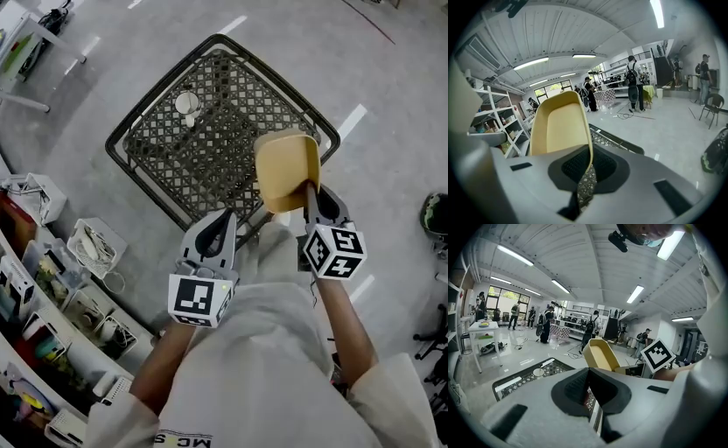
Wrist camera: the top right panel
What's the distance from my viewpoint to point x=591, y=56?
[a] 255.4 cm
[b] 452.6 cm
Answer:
a
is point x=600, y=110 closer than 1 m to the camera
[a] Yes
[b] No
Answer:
b
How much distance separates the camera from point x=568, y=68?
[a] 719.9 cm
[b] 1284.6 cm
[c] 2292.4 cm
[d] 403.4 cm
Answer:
d
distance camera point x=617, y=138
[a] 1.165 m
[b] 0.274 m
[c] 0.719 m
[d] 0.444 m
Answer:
d
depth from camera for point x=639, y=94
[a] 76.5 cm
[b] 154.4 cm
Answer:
b
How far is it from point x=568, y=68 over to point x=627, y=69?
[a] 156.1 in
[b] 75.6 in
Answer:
a
